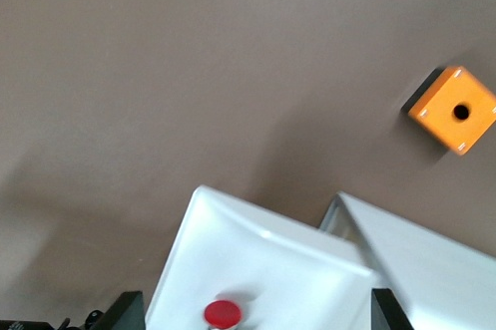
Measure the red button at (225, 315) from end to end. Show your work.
Actual span ~ 3.6 cm
Edge pixels: (204, 315), (241, 315)
Span in pixels = 241 - 204 = 37 px
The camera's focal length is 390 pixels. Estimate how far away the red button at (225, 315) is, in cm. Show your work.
Distance = focal length * actual span / span in pixels = 390 * 3.6 / 37 = 37.9 cm
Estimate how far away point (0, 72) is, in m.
0.482
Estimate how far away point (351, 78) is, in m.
0.497
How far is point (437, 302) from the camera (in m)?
0.286
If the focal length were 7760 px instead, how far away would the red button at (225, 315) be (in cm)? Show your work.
Distance = focal length * actual span / span in pixels = 7760 * 3.6 / 37 = 755.0 cm
